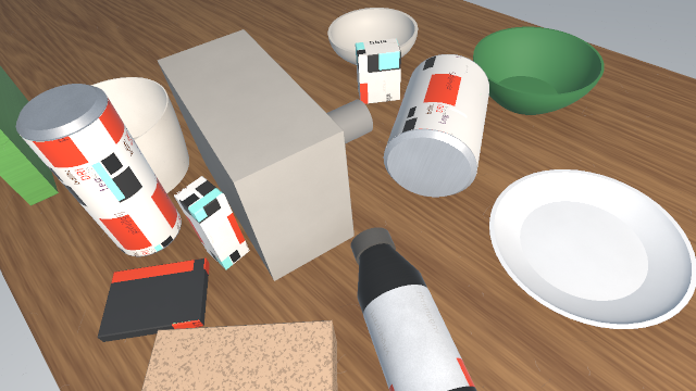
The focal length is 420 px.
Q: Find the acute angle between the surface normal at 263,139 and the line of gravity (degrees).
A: 0
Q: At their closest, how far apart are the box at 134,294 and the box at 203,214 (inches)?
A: 0.2
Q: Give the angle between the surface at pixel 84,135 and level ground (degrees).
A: 89
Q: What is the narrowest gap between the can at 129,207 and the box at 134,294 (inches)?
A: 0.6
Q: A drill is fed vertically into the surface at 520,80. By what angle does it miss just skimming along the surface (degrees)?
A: 88
